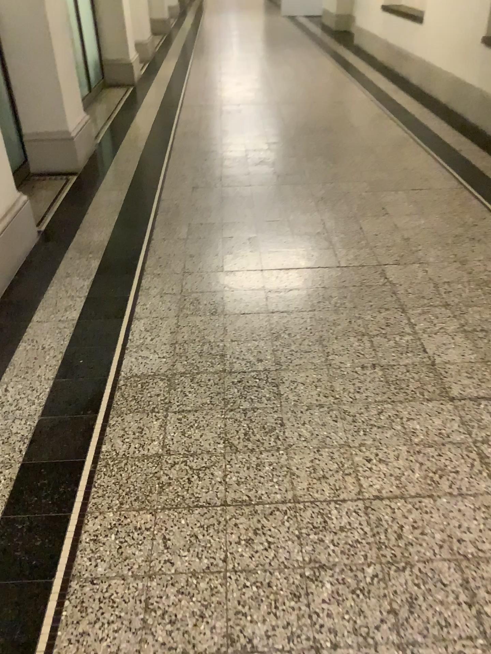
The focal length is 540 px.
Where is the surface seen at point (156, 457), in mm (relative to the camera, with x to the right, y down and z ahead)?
(-279, 434, 1710)

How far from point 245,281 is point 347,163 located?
1853mm

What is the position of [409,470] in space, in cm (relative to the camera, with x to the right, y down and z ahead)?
(50, 46, 165)

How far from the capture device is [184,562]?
1.41 metres

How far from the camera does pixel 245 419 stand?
1.85 m

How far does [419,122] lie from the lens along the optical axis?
4840 millimetres

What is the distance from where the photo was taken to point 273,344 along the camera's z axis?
2186 mm

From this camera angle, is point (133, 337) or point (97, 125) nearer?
point (133, 337)

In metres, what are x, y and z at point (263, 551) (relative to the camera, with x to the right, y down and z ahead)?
(0.05, 0.61, 1.43)

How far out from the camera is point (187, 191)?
357cm

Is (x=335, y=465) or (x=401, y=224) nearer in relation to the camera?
(x=335, y=465)

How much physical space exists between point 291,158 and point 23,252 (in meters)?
2.18

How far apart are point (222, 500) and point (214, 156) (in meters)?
3.17

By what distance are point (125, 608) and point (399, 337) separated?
1437 millimetres

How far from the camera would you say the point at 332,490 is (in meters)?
1.59

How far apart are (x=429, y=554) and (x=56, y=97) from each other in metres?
3.68

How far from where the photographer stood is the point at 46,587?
4.43 feet

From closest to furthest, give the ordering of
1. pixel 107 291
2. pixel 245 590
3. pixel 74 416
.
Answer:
1. pixel 245 590
2. pixel 74 416
3. pixel 107 291

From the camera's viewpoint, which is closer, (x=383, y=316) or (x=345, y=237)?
(x=383, y=316)

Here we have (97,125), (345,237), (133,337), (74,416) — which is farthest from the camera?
(97,125)

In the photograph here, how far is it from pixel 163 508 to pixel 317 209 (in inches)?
88.0

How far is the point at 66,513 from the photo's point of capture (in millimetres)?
1531

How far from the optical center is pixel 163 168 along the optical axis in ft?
13.0
